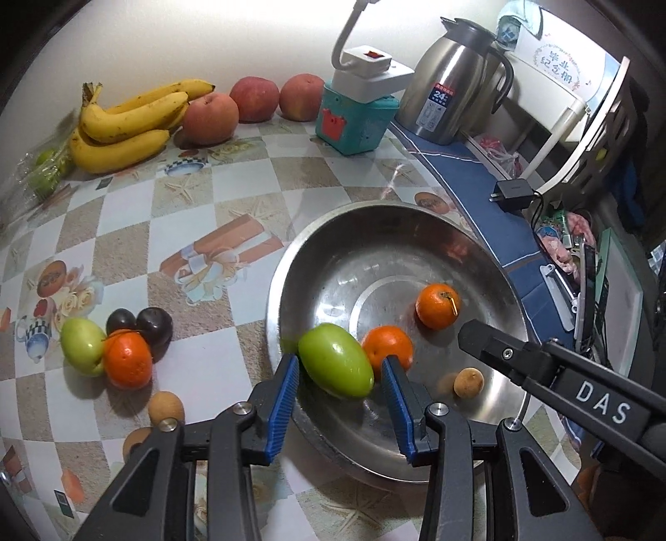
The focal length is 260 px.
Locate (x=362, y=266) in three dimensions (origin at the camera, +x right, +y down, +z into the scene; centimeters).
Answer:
(2.1, -2.2, 21.6)

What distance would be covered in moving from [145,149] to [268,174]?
0.542 ft

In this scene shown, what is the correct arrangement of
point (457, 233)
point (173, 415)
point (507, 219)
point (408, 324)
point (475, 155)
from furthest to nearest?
point (475, 155) → point (507, 219) → point (457, 233) → point (408, 324) → point (173, 415)

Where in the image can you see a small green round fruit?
(82, 346)

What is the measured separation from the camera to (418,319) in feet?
0.681

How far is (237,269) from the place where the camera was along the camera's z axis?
0.615ft

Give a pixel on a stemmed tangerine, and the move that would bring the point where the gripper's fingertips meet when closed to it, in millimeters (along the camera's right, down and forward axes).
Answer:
[438,306], offset (77, -25, 52)

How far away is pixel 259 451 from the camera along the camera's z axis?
2.41 inches

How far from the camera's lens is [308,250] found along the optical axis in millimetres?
178

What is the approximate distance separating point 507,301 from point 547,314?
0.134 m

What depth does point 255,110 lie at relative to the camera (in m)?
0.268

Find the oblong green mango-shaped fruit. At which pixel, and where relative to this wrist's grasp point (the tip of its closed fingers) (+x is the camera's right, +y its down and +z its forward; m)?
(335, 361), offset (-0.001, 0.003, 0.007)

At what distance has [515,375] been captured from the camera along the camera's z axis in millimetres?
89

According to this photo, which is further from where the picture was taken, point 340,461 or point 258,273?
point 258,273

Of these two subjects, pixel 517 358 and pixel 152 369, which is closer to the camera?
pixel 517 358

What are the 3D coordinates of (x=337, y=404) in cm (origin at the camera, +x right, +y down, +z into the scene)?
(0.0, 7.4, 15.9)

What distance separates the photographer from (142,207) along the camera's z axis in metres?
0.187

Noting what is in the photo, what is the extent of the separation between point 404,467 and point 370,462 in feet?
0.091

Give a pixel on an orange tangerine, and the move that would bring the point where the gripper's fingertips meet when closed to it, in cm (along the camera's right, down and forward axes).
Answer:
(127,361), offset (-12.1, 0.5, -2.3)

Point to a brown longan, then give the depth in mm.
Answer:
[165, 408], 114 mm

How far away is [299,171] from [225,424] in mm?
255

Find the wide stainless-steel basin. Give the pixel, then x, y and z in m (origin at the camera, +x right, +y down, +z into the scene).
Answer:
(491,266), at (0.155, -0.026, 0.223)

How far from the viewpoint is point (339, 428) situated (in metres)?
0.145
